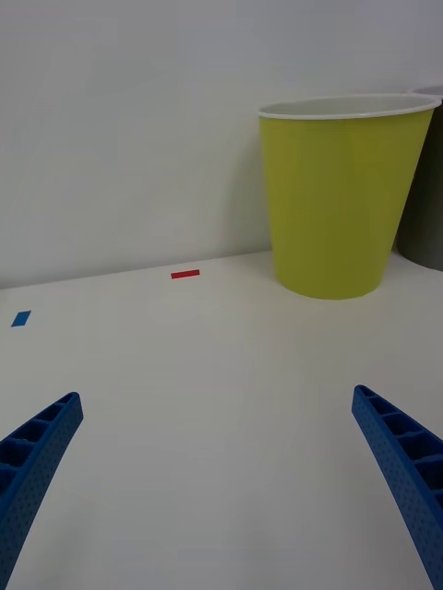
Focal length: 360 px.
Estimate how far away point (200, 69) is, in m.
0.482
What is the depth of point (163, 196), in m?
0.564
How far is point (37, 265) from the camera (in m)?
0.592
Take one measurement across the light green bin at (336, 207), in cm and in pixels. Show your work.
True span ~ 28.0 cm
Edge pixels: (348, 97), (364, 294)
Span in pixels = sqrt((364 - 348)**2 + (294 - 97)**2) = 198 px
